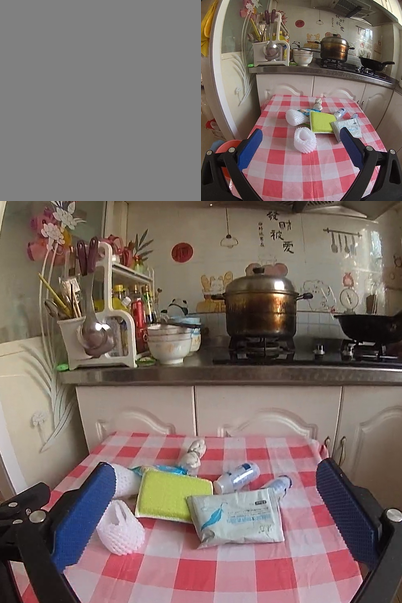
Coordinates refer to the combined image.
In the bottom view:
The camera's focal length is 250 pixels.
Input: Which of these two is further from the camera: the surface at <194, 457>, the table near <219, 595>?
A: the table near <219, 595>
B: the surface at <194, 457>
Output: B
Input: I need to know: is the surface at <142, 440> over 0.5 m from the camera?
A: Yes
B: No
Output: A
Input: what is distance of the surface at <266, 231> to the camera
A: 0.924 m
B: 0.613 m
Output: A
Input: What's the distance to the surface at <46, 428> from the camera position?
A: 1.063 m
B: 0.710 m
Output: B
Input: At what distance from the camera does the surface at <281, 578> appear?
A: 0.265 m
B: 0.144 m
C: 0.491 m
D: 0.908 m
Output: A
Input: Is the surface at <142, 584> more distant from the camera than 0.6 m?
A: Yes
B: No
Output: B
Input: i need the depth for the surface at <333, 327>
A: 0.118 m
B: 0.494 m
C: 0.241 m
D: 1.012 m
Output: D
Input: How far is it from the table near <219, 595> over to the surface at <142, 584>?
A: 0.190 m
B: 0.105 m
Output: B
